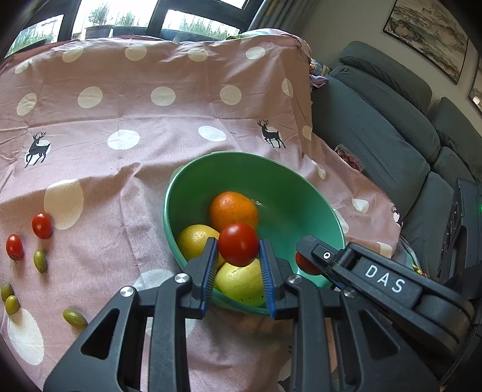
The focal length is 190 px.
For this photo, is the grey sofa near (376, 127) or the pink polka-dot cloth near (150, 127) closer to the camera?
The pink polka-dot cloth.
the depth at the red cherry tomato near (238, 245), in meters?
0.110m.
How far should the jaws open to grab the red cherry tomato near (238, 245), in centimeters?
2.7cm.
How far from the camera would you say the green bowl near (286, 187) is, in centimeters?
25.9cm.
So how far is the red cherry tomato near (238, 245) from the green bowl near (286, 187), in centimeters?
16.9cm.
